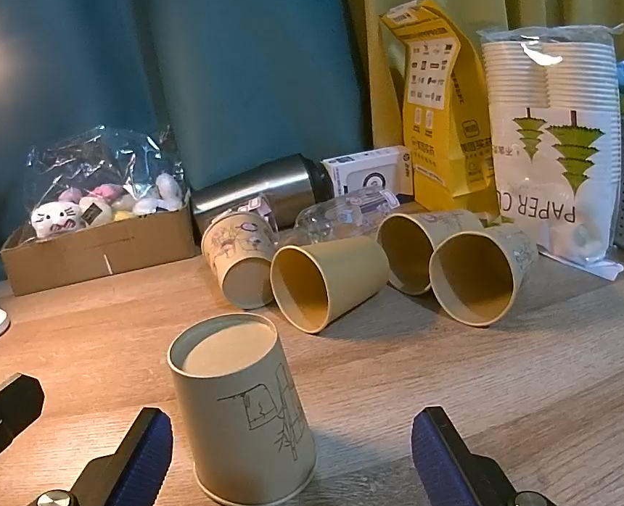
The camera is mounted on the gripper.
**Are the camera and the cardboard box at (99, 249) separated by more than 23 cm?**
Yes

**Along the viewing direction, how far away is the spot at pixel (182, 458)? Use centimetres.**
24.4 cm

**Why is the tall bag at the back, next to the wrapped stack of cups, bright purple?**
It isn't purple; it's yellow.

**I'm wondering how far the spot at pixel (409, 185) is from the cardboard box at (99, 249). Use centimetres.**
42.3 cm

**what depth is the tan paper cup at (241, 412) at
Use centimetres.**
18.9 cm

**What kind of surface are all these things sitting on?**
A wood-grain tabletop

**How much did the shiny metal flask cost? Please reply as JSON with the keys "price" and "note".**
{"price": null, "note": "The photo can't show what the flask cost."}

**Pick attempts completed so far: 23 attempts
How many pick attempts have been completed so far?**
23 attempts

